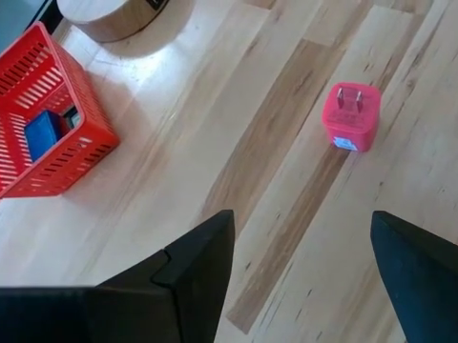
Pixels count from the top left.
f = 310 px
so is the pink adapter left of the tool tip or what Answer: No.
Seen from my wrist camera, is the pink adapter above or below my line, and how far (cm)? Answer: Up by 2.2 cm.
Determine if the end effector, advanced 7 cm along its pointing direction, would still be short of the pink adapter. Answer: Yes.
